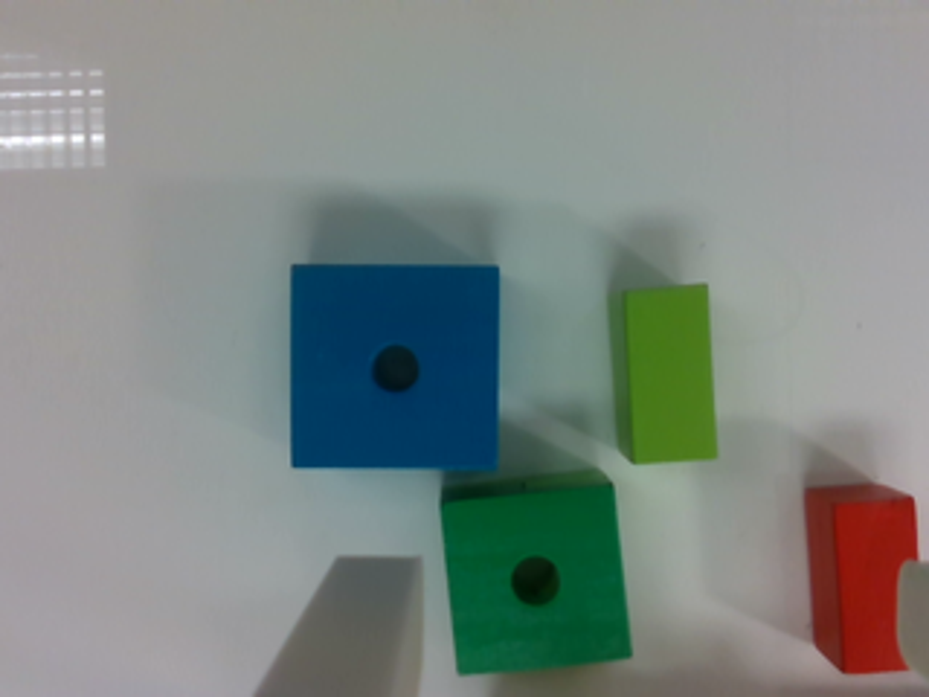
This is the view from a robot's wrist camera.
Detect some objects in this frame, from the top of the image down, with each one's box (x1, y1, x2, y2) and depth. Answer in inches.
blue block: [290, 264, 499, 470]; 12.5 in
green block with hole: [624, 285, 717, 465]; 11.8 in
green block with hole: [441, 470, 633, 674]; 12.9 in
red block: [804, 485, 917, 674]; 11.9 in

